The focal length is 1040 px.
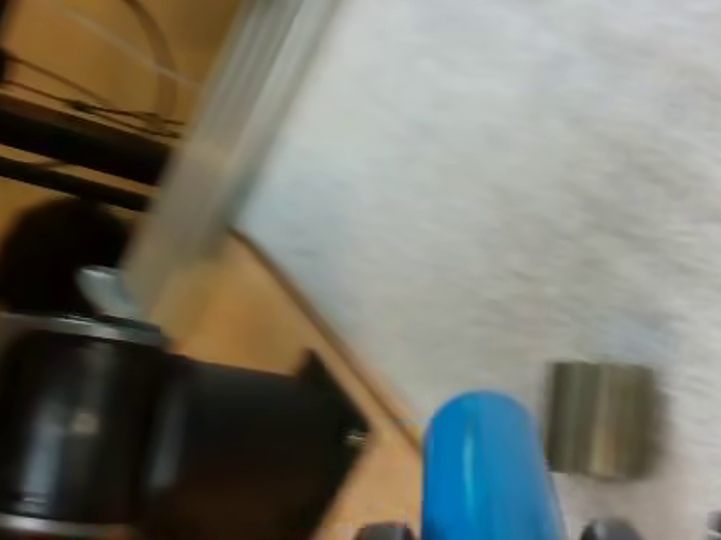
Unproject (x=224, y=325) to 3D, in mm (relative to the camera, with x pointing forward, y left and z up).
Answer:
(649, 83, -34)

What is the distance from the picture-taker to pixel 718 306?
368mm

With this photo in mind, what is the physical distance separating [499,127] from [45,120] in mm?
1181

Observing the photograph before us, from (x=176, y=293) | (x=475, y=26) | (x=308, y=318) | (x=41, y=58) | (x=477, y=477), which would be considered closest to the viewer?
(x=477, y=477)

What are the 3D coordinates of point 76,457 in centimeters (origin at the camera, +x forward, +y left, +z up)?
(42.3, 11.2, -7.4)

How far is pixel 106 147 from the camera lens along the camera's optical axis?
158.1 cm

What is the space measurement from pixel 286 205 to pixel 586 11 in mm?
231

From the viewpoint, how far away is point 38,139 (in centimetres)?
154.0

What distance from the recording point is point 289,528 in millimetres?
518

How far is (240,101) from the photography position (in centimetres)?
66.9

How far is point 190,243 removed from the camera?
2.240ft

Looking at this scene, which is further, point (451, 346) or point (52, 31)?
point (52, 31)

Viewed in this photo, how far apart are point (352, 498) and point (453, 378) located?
0.281ft

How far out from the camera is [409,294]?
51.1 centimetres

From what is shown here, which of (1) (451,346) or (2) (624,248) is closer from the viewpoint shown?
(2) (624,248)

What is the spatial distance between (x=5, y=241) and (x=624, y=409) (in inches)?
79.39

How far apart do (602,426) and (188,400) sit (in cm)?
18.8

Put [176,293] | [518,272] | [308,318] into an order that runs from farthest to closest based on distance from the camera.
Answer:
[176,293] → [308,318] → [518,272]

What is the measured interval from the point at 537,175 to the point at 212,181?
27.7cm

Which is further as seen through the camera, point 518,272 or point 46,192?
point 46,192

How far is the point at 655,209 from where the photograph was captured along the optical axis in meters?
0.401

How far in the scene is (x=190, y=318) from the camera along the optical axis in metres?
0.684

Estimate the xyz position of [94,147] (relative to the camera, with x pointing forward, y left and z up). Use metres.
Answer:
(1.574, 0.386, 0.178)
